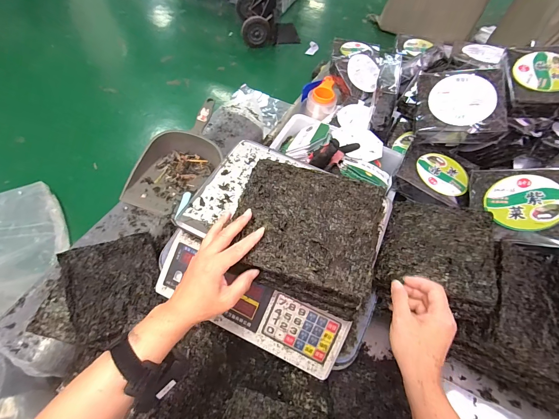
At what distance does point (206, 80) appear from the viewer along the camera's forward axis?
241.4 centimetres

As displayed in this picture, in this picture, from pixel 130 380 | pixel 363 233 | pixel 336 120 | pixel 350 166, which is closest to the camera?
pixel 130 380

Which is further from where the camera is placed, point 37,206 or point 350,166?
point 37,206

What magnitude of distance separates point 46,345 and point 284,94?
2567 mm

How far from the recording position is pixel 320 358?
462mm

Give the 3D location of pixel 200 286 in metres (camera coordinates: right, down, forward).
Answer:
(-0.091, 0.089, 0.337)

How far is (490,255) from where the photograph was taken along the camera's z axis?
1.639 feet

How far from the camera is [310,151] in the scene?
0.815 m

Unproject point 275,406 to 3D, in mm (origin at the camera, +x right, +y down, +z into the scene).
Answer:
(-7, 316, 470)

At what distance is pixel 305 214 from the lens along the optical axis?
414mm

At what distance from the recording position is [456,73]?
32.10 inches

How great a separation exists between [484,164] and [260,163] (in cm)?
76.1

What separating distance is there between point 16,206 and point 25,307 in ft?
3.948

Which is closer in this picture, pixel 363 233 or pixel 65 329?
pixel 363 233

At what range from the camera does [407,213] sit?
606 millimetres

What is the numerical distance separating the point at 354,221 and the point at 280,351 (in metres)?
0.245

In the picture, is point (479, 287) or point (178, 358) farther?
point (479, 287)

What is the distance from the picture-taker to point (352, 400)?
594 millimetres

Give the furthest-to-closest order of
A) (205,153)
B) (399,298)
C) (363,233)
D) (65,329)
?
(205,153), (65,329), (363,233), (399,298)

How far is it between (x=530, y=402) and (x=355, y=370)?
400 millimetres

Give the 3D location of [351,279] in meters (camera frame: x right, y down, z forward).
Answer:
(0.090, 0.088, 0.367)

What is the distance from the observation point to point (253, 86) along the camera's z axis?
8.575ft

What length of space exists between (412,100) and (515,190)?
39.2 cm
